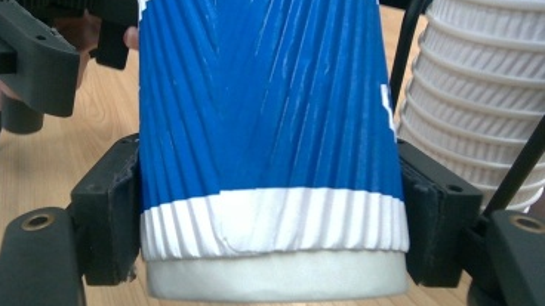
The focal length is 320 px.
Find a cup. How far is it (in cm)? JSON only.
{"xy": [265, 105], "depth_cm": 6.1}
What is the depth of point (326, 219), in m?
0.058
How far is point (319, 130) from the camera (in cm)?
6.1
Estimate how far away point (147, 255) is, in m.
0.068
